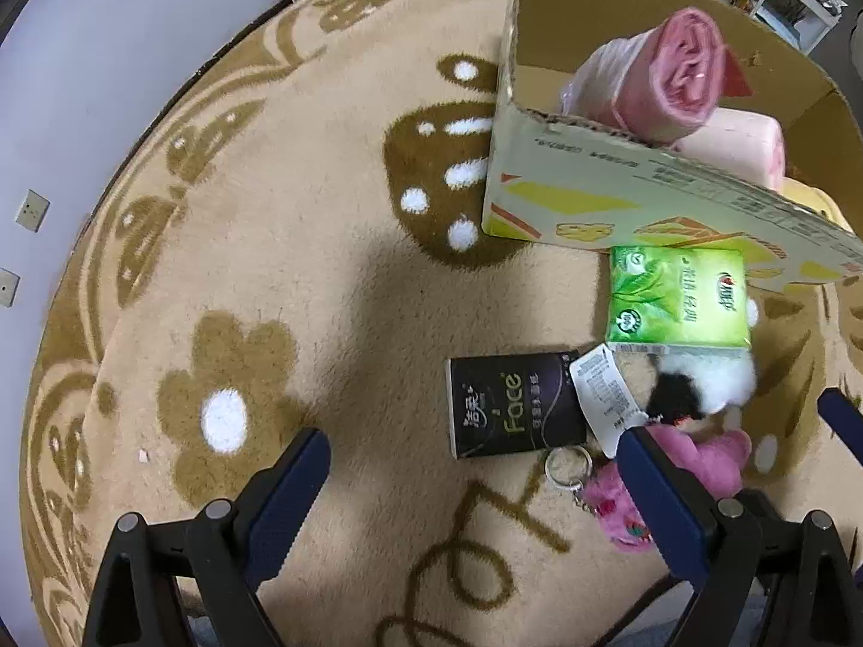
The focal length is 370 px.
| point-to-point distance the cardboard box near [567, 181]–the pink plush bear near [717, 461] | 161mm |
| the black packet measured width | 59mm |
| the white card compared to the cardboard box, nearer | the cardboard box |
| lens-to-pink plush bear distance | 157mm |
